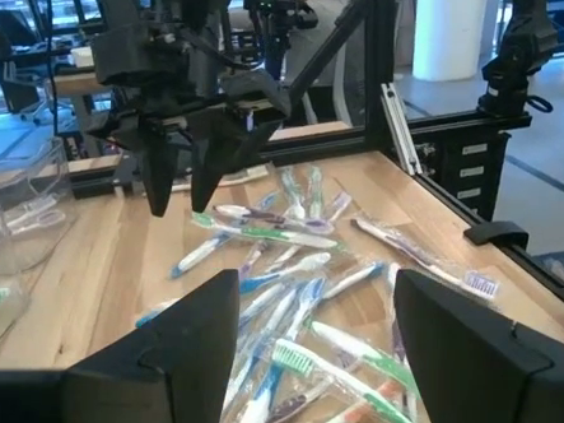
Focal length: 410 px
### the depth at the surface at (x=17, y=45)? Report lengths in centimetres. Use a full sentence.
Seen from the camera, the surface at (x=17, y=45) lies at a depth of 359.2cm.

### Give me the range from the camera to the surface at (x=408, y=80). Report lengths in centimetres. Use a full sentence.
The surface at (x=408, y=80) has a depth from the camera of 425.8cm.

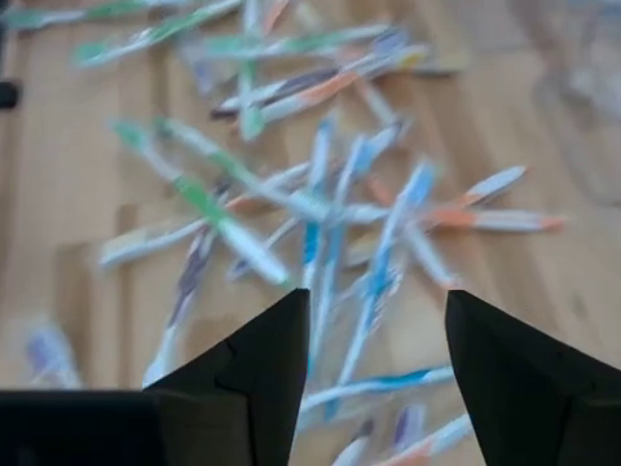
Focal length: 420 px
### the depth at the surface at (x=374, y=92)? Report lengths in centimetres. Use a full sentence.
Seen from the camera, the surface at (x=374, y=92) lies at a depth of 36.5cm.

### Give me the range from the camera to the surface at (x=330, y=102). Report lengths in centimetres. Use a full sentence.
The surface at (x=330, y=102) has a depth from the camera of 36.4cm.

